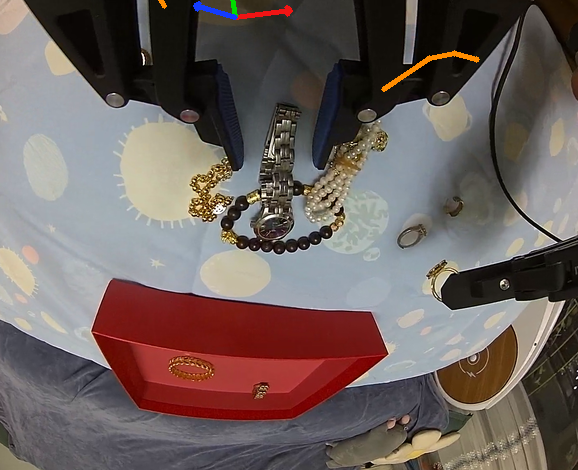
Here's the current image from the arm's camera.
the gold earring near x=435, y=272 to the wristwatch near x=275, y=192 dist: 7.1 inches.
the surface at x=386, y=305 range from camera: 9.1 inches.
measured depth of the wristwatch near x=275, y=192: 5.2 inches.
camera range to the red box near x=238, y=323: 6.9 inches.
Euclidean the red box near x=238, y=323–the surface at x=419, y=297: 7.2 inches.
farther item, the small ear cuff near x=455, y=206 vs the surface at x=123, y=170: The small ear cuff near x=455, y=206.
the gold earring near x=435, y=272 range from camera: 8.4 inches.
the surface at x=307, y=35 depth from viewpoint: 3.5 inches.
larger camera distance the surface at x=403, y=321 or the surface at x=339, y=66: The surface at x=403, y=321.
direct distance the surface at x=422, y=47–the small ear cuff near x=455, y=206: 5.9 inches.
